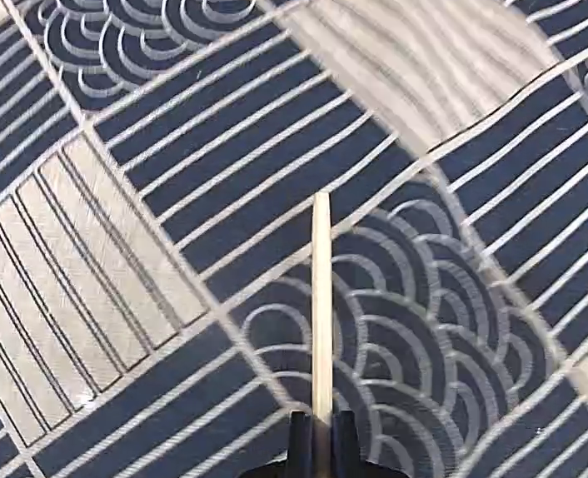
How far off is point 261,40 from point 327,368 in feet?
0.334

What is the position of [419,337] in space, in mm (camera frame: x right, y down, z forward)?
(33, 25, 130)

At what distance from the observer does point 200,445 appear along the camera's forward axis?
0.122 metres

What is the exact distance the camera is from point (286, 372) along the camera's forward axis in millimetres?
128

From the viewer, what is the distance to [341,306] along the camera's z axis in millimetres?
132

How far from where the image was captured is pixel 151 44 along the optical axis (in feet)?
0.506

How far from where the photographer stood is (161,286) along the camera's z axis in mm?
133

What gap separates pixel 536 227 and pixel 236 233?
0.282ft

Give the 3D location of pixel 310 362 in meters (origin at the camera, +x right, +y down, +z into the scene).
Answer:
(0.004, 0.031, 0.128)

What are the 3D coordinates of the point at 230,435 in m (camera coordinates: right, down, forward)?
(-0.017, 0.050, 0.123)

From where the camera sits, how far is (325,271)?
0.431ft

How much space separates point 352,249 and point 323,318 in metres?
0.021

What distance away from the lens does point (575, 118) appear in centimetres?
14.8

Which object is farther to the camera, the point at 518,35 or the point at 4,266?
the point at 518,35

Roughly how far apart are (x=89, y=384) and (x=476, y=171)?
0.124 m

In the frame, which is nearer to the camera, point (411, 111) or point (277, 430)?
point (277, 430)

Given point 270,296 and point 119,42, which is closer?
point 270,296

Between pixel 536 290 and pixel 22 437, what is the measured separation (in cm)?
15.1

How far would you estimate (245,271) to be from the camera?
0.441ft

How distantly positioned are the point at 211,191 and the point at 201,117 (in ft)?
0.079

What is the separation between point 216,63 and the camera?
0.498ft
